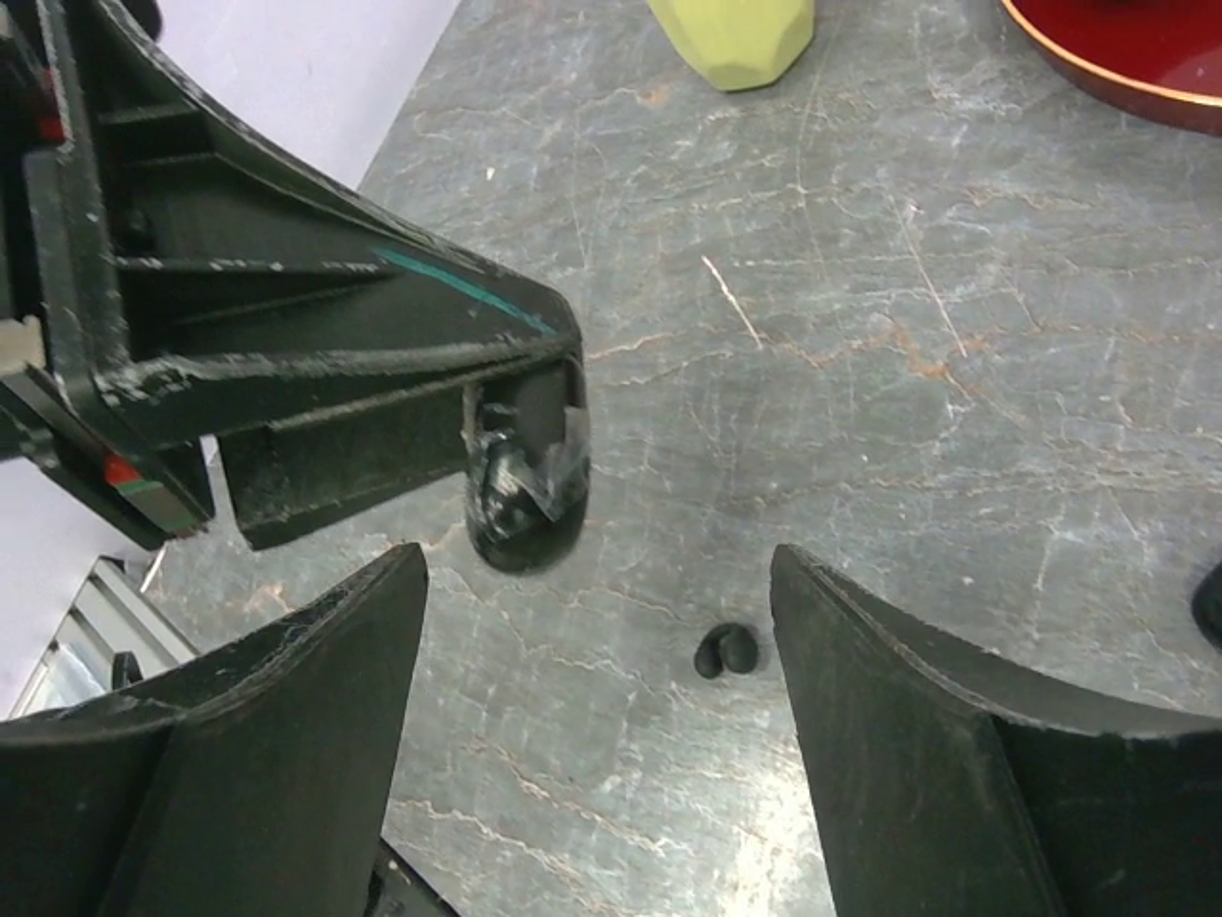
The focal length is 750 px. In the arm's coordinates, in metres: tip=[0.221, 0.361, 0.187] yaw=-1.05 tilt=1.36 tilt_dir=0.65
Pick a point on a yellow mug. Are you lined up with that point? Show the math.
Yellow mug: pixel (736, 39)
Going straight down, the gripper lands at: (833, 688)
Offset right in the picture: about 0.010 m, after correcting for the viewing angle (in raw pixels, the point is left of the landing spot)
Offset up in the picture: about 0.308 m
Picture right, in the arm's axes = (cos(yaw), sin(yaw)) = (cos(-1.05), sin(-1.05)) = (0.498, -0.867)
Picture up, in the arm's axes = (-sin(yaw), cos(yaw)) = (0.867, 0.498)
Move = offset right * picture right + offset up * picture up = 0.010 * (0.498, -0.867) + 0.308 * (0.867, 0.498) = (0.272, 0.145) m
Target = tip + move = (0.221, 0.361) + (0.272, 0.145) = (0.493, 0.506) m
Distance to move = sqrt(0.272^2 + 0.145^2) = 0.308 m
Lined up (within 0.02 m)? 0.308 >= 0.02, so no
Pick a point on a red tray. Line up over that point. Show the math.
Red tray: pixel (1127, 58)
Going straight down, the gripper lands at: (833, 688)
Offset right in the picture: about 0.158 m
Offset up in the picture: about 0.232 m
Picture right, in the arm's axes = (cos(yaw), sin(yaw)) = (cos(-1.05), sin(-1.05)) = (0.498, -0.867)
Picture up, in the arm's axes = (-sin(yaw), cos(yaw)) = (0.867, 0.498)
Move = offset right * picture right + offset up * picture up = 0.158 * (0.498, -0.867) + 0.232 * (0.867, 0.498) = (0.280, -0.021) m
Target = tip + move = (0.221, 0.361) + (0.280, -0.021) = (0.501, 0.340) m
Distance to move = sqrt(0.280^2 + (-0.021)^2) = 0.281 m
Lined up before moving (within 0.02 m)? 0.281 >= 0.02, so no
